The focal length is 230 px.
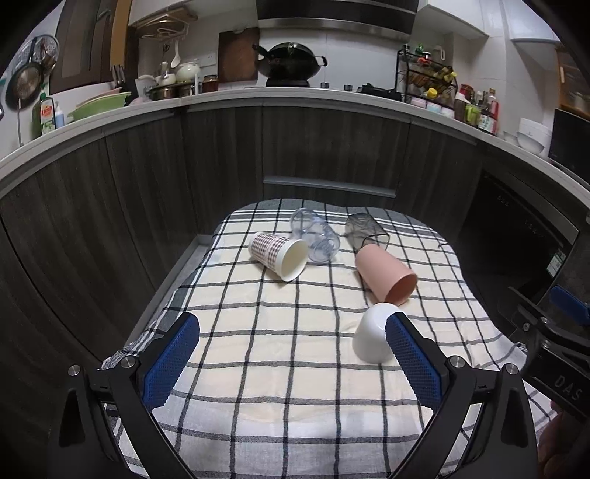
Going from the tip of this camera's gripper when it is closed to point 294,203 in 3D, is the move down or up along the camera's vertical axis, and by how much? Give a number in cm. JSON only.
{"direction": "up", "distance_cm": 17.0}

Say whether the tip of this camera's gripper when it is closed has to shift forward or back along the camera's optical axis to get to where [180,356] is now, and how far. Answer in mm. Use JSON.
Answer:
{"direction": "back", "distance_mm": 48}

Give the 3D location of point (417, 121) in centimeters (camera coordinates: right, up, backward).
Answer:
(49.7, 51.9, -70.1)

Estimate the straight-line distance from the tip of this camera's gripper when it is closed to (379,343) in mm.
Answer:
172

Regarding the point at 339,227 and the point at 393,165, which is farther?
the point at 393,165

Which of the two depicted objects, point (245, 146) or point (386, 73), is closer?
point (245, 146)

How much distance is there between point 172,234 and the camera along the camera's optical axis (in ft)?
3.04

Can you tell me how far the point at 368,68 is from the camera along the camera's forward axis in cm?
98.9

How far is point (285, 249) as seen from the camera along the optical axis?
1.172 feet

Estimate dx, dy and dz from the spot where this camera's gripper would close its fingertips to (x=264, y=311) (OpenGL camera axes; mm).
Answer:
(-43, -59, -206)

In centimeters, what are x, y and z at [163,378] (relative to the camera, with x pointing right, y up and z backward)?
(-4.9, -4.8, -6.5)

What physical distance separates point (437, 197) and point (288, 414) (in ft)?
3.43

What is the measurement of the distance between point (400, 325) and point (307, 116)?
873 millimetres

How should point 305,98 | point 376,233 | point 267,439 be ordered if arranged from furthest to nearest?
point 305,98, point 376,233, point 267,439

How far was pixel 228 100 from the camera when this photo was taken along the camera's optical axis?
2.441 ft

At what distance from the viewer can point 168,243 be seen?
91.2 centimetres

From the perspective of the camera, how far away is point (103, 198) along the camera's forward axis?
496 millimetres

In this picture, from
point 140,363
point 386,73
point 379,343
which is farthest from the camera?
point 386,73

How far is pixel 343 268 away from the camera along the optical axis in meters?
0.43

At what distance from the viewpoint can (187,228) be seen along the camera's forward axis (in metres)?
1.06

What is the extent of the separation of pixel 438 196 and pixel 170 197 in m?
1.21

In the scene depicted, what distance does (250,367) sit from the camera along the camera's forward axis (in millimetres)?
260

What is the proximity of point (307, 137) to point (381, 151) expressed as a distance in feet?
1.00

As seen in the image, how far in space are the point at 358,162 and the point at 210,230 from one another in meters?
0.82

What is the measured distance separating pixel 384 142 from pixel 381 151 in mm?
46

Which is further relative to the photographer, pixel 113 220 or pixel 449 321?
pixel 113 220

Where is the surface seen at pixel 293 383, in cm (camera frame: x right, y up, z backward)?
(0.0, -16.4, -24.5)
